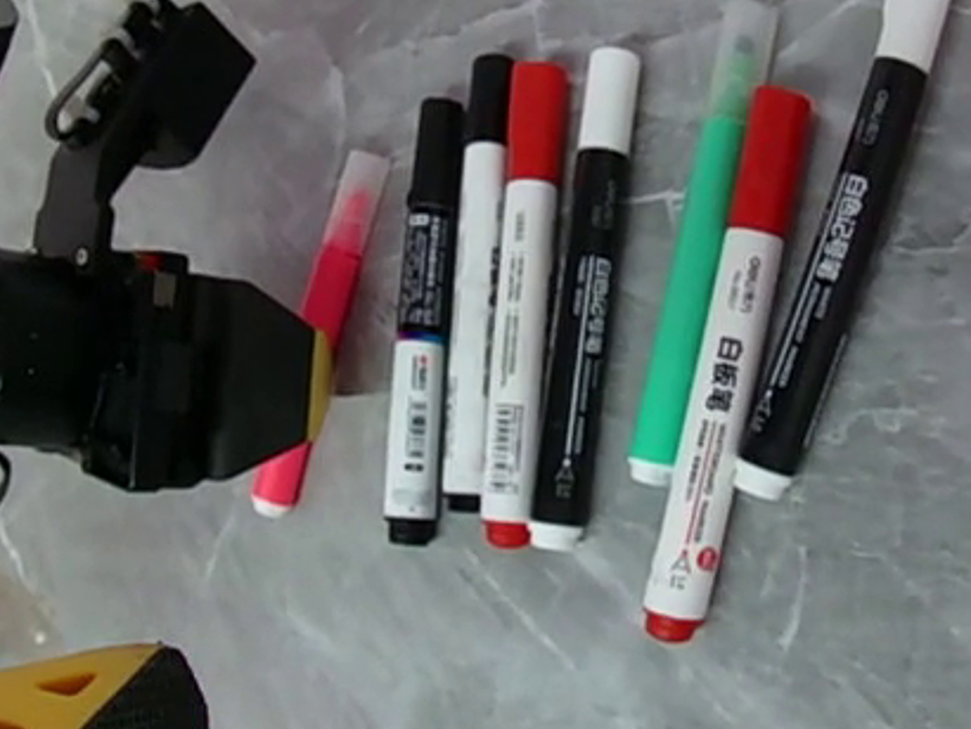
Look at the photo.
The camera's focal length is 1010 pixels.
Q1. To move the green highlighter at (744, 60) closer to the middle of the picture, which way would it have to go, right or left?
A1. Left.

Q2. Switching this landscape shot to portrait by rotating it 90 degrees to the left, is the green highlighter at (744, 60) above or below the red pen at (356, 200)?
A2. Above.

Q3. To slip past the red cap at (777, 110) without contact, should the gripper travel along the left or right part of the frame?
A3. Left.

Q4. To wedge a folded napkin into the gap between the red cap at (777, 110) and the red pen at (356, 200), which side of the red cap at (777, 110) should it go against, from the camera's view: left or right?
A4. Left.

